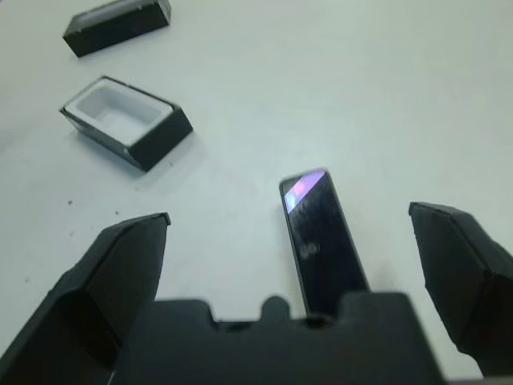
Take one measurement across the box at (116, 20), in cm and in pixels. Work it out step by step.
True size ≈ 4.4 cm
Opposite edges: (110, 4), (123, 40)
Apparent size = √((123 − 110)² + (40 − 4)²) = 38 px
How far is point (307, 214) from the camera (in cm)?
15.0
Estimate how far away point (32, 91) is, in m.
0.324
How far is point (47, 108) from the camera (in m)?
0.296
